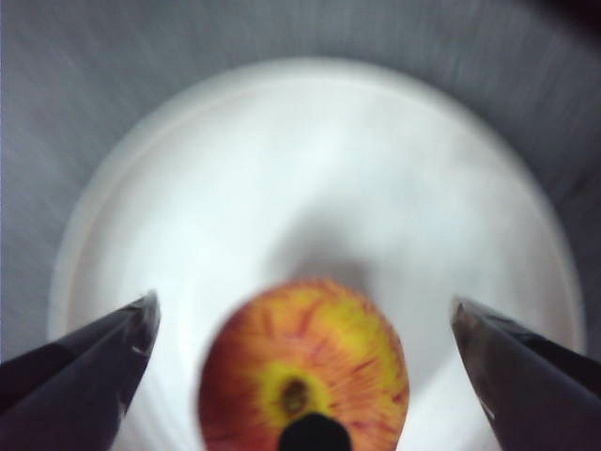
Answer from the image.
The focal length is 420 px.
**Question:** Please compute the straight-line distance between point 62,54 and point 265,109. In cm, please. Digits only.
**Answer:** 11.2

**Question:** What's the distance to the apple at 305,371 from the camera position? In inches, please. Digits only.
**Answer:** 4.5

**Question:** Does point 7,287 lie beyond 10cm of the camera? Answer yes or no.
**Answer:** yes

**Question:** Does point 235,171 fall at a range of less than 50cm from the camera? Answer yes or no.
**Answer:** yes

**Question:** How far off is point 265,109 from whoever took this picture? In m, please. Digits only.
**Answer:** 0.182

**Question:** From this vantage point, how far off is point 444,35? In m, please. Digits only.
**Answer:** 0.191

